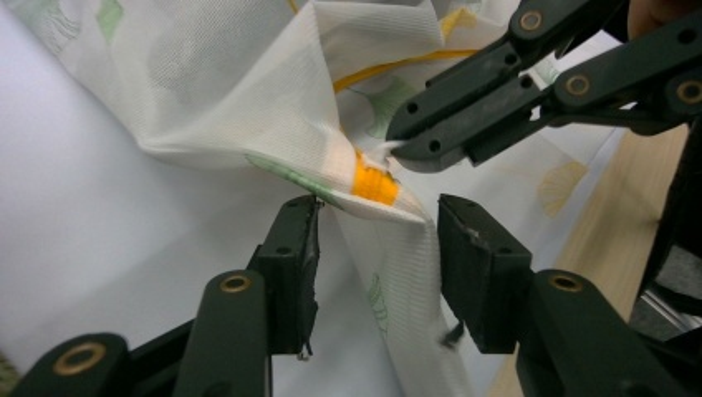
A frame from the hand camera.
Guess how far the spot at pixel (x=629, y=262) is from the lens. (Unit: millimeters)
233 millimeters.
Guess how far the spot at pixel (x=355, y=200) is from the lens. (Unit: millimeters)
80 millimeters.
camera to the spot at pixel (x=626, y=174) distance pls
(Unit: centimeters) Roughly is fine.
28 centimeters.
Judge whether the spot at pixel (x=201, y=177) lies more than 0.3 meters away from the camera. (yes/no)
No.
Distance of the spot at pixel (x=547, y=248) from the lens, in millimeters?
196 millimeters.
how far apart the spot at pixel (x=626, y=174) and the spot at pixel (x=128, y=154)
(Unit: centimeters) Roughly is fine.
34 centimeters.
